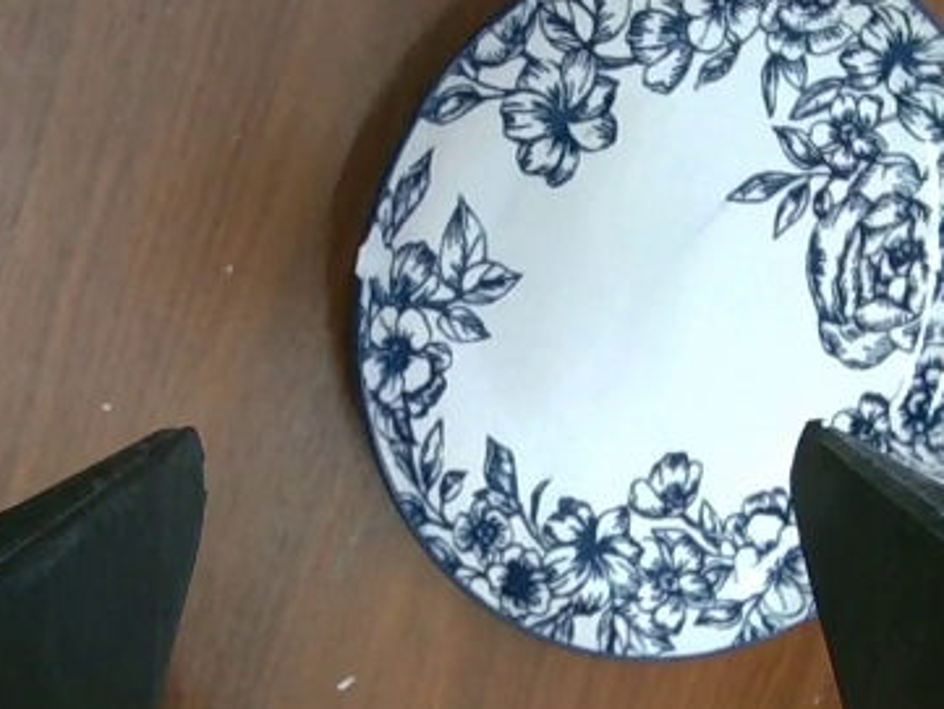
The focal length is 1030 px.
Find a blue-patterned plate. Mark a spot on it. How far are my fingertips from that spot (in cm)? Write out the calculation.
Where the fingertips would meet: at (495, 446), depth: about 14.9 cm
Blue-patterned plate: at (696, 213), depth: about 30.6 cm
Ahead = object depth - fingertip depth = 30.6 - 14.9 = 15.7 cm
Right of the fingertips: about 5.8 cm
Down from the fingertips: about -5.0 cm
Total distance = sqrt(ahead^2 + right^2 + down^2) = sqrt(15.7^2 + 5.8^2 + (-5.0)^2) = 17.5 cm
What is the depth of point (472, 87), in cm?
26.6
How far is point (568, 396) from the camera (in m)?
0.31
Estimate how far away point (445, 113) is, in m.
0.27
